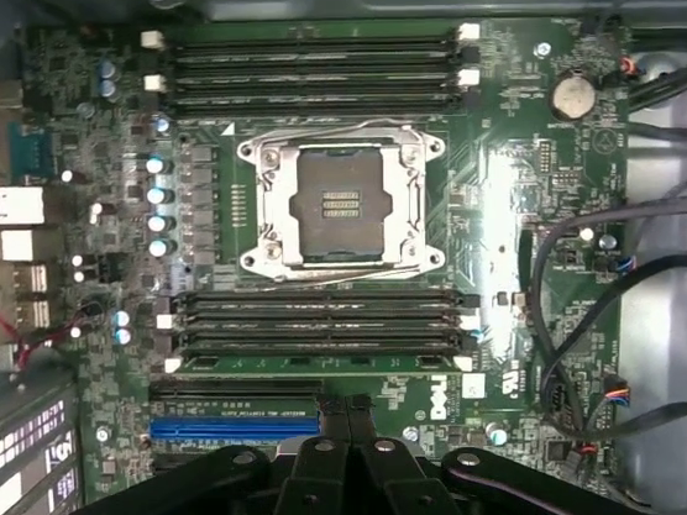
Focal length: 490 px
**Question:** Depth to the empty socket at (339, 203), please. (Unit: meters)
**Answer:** 0.246

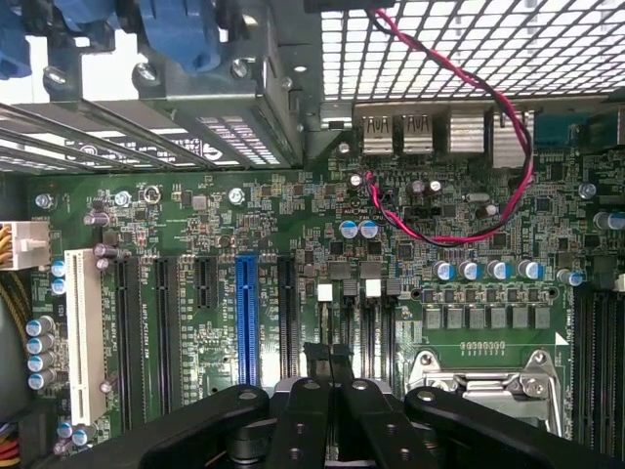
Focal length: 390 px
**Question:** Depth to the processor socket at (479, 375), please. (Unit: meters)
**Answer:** 0.187

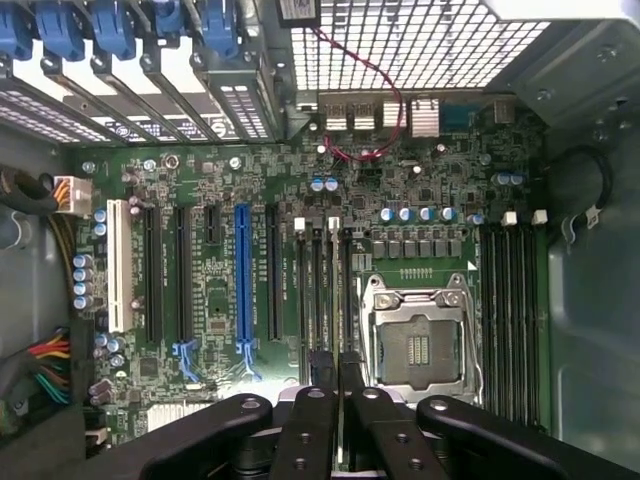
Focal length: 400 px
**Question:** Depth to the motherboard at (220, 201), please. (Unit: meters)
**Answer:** 0.269

